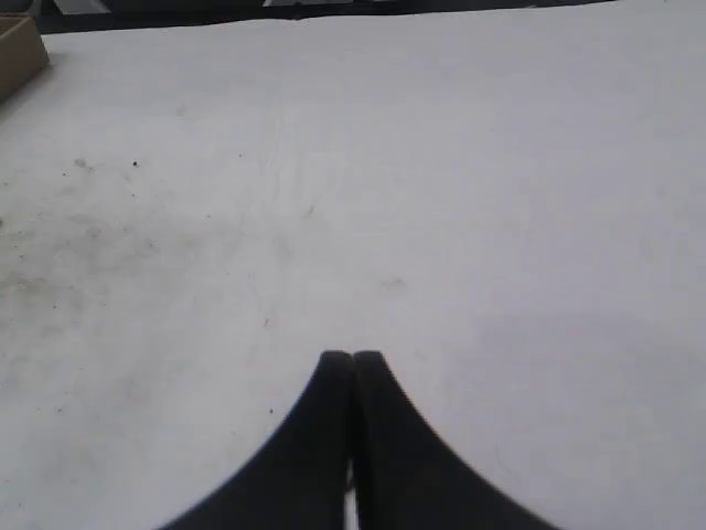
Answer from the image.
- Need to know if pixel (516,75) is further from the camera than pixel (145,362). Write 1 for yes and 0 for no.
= 1
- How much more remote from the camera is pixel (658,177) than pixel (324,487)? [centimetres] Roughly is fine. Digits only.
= 26
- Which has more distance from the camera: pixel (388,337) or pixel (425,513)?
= pixel (388,337)
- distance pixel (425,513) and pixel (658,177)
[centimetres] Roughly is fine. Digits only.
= 33
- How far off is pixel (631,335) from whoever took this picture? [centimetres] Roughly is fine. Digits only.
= 25
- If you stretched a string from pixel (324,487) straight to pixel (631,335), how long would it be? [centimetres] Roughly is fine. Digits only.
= 22
